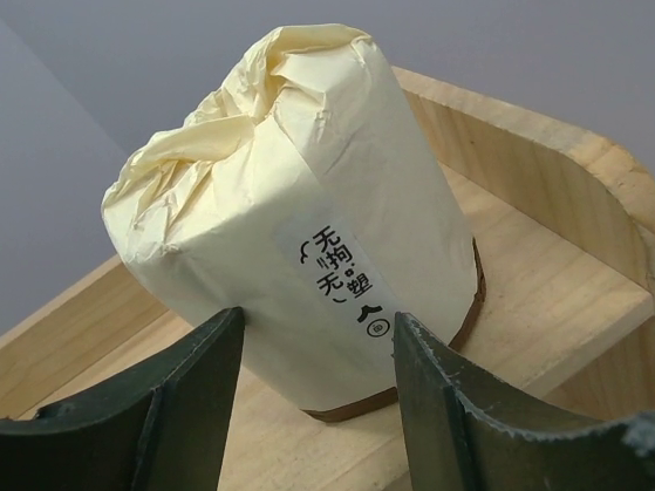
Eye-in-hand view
depth reading for point (x=326, y=360) (inches): 6.3
point (x=416, y=84) depth (inches): 10.2
camera range to point (x=107, y=35) (inches): 16.4
